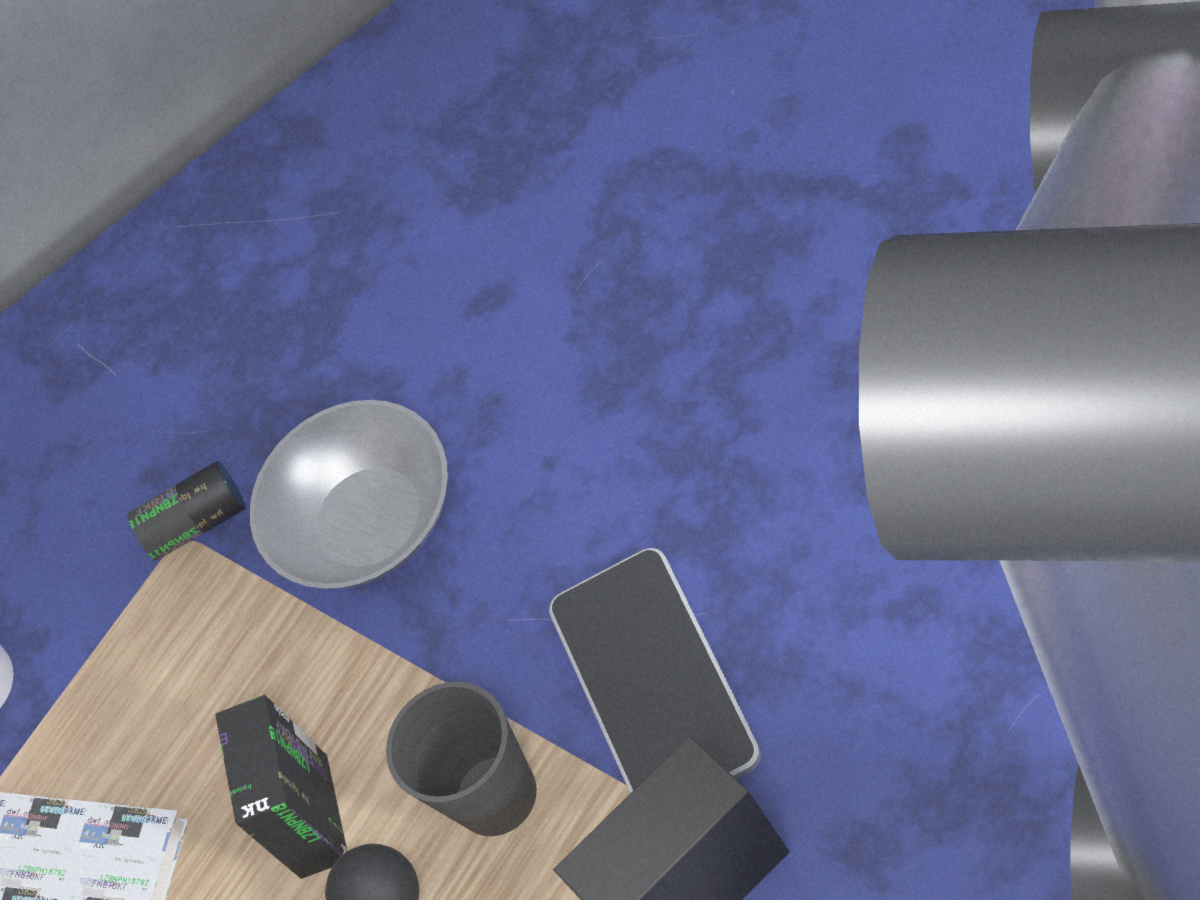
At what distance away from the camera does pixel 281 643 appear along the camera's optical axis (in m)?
1.413

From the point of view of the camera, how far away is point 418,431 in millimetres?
1425

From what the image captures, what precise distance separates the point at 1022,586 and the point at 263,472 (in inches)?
29.80

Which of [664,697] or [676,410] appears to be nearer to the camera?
[664,697]

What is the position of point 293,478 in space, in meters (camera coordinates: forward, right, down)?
(1.446, -0.178, 0.017)

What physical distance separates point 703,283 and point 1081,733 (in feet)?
2.103

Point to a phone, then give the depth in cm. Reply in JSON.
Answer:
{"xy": [650, 668], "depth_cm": 132.5}

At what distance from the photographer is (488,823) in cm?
129.1

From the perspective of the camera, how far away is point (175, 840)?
136.6cm

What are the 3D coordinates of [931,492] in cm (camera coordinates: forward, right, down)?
(66.6, 8.9, 1.1)

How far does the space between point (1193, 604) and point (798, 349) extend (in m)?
0.672

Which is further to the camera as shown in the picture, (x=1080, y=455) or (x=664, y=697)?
(x=664, y=697)

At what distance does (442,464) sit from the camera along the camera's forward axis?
4.591 ft

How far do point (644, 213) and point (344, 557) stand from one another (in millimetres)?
274

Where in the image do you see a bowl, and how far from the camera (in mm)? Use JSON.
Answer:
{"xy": [349, 495], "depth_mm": 1446}

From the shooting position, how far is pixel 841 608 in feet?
4.331

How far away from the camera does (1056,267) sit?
0.661 meters

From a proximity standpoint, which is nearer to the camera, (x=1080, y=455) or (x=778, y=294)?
(x=1080, y=455)

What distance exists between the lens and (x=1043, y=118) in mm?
930
